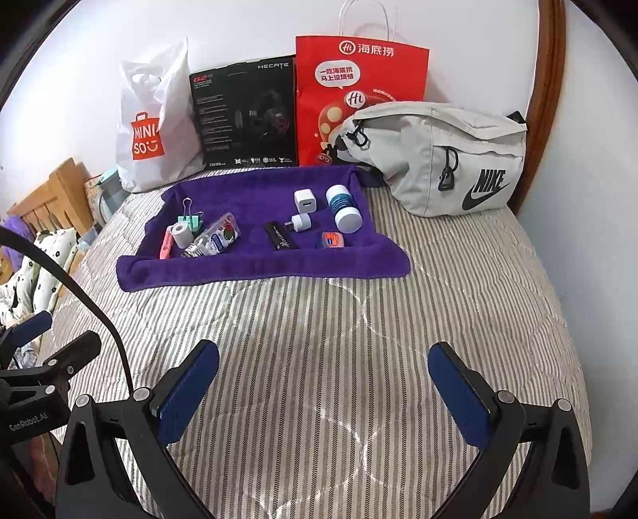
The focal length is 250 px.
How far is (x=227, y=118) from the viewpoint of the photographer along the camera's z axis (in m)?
0.39

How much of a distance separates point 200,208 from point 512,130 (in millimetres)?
600

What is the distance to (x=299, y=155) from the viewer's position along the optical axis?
0.45 metres

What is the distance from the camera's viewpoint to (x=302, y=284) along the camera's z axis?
288 mm

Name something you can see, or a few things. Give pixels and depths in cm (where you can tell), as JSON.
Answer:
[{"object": "small orange tin", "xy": [331, 240], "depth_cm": 30.3}, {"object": "clear bottle", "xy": [215, 238]}, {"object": "small white plug", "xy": [299, 222], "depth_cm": 32.5}, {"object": "black bar", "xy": [281, 236], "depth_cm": 31.8}, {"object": "purple towel", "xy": [255, 267], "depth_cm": 27.8}, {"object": "blue-and-white tube", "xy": [343, 209], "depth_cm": 31.9}]

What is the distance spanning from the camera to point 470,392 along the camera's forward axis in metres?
0.07

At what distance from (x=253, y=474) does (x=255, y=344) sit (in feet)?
0.44

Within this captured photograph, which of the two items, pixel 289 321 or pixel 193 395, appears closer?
pixel 193 395

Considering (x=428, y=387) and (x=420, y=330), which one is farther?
(x=420, y=330)

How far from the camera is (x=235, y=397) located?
202 millimetres

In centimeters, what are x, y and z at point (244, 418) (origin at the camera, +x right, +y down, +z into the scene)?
(-7.3, 13.6, 18.9)

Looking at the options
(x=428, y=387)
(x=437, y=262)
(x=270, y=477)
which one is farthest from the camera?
(x=437, y=262)

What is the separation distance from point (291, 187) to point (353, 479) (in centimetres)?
42.2

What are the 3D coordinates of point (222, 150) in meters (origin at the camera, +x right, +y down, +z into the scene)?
(-0.216, -0.258, 0.444)

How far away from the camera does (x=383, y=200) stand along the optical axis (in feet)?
1.32

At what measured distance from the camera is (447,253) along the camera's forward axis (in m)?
0.32

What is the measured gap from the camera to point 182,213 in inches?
14.68

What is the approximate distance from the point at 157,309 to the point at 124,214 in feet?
1.06
